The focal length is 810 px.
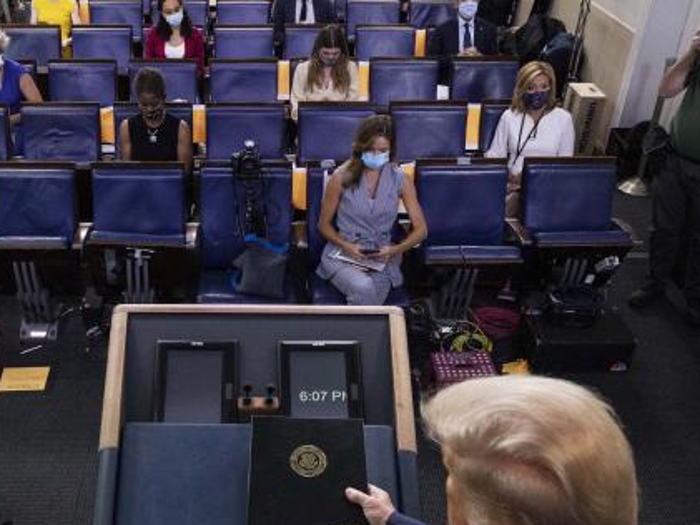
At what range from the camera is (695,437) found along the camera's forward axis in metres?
4.41

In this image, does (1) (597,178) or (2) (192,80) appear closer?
(1) (597,178)

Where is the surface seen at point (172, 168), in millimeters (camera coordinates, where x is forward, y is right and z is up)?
(4507, -1018, 529)

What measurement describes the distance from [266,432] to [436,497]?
2506 millimetres

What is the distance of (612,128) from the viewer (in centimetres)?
732

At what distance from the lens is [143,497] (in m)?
1.55

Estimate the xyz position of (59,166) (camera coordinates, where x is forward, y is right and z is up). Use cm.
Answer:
(448, -167, 55)

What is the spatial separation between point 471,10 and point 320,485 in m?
6.46

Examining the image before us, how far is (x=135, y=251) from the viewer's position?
4.36 meters

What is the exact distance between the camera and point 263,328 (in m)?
1.89

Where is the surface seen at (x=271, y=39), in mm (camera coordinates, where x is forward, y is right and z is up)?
(6862, -685, 1870)

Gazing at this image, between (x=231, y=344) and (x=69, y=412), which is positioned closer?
(x=231, y=344)

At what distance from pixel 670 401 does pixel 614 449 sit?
150 inches

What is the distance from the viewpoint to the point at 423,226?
4.55 metres

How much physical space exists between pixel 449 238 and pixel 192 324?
3.10m

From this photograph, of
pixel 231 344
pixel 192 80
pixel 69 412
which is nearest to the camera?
pixel 231 344

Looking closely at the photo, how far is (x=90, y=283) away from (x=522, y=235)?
2673 mm

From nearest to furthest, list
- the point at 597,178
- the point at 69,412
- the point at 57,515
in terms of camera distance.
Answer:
the point at 57,515
the point at 69,412
the point at 597,178

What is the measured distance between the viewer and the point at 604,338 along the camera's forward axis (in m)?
4.71

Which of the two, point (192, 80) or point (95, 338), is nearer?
point (95, 338)

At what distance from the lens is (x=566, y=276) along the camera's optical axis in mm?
4832

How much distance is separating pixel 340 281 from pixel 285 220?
18.5 inches

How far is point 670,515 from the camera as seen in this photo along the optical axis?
391 cm
